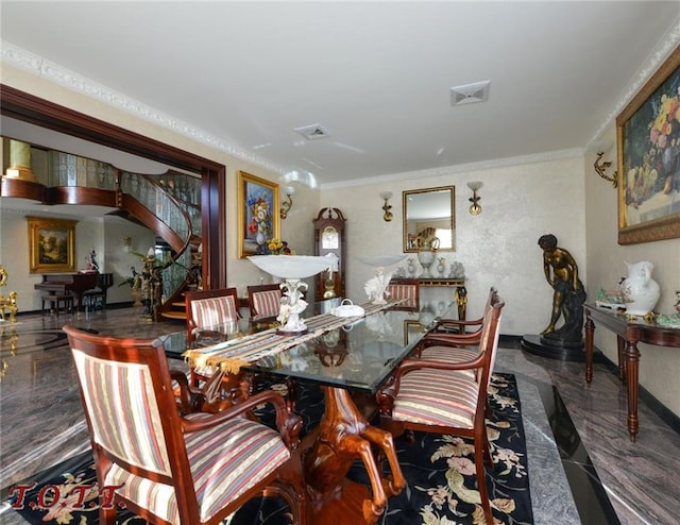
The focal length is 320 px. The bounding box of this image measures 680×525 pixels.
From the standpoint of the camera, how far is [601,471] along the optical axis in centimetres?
169

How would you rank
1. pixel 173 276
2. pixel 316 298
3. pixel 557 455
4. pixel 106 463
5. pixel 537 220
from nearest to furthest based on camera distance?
1. pixel 106 463
2. pixel 557 455
3. pixel 537 220
4. pixel 316 298
5. pixel 173 276

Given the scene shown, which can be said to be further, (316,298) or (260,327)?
(316,298)

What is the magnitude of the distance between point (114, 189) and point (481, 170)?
733 cm

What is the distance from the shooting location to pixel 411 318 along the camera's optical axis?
2.40 m

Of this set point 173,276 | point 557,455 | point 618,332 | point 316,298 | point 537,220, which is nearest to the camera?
point 557,455

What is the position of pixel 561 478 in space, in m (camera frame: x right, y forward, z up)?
(1.14, 1.62, -1.11)

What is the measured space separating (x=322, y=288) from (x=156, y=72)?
3.66 metres

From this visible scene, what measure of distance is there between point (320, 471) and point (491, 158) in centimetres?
452

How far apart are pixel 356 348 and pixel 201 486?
870 millimetres

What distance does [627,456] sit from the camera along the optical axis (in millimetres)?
1806

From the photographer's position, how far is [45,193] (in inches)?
253

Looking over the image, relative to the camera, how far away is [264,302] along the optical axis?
2.96 metres

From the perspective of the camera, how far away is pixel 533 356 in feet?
12.3

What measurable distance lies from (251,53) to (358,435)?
2.47 m

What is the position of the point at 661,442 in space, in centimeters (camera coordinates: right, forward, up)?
(198, 194, -111)

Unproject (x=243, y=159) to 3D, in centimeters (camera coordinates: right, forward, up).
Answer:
(-127, 415, 135)

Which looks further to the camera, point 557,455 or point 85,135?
point 85,135

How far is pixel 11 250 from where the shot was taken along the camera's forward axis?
24.7ft

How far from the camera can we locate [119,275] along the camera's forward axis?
943cm

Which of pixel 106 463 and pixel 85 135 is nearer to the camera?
pixel 106 463

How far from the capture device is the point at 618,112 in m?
3.00

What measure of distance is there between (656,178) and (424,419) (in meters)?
2.51
